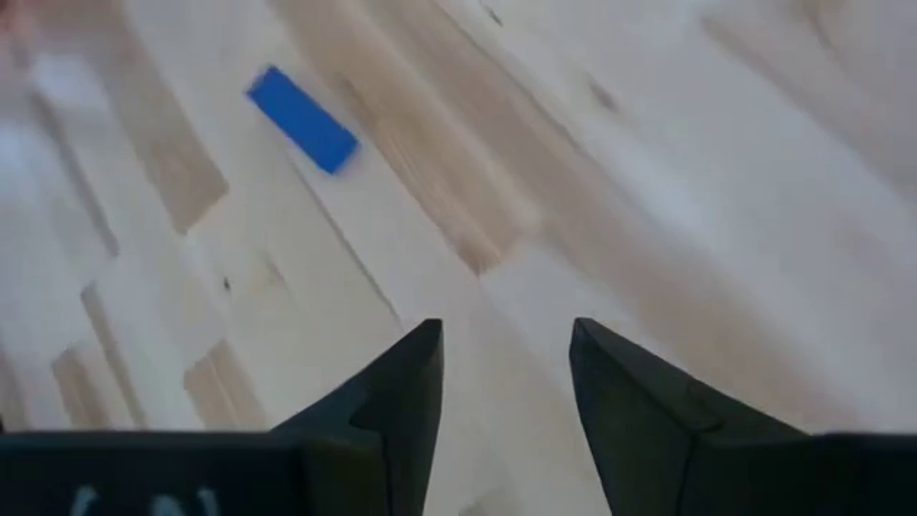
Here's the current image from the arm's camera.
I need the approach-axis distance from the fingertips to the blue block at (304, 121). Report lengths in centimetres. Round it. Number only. 21
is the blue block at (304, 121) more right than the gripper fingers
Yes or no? no
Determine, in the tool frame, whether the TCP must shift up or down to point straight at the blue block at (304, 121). up
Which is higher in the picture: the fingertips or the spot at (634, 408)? the fingertips
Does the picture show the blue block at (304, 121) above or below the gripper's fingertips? above
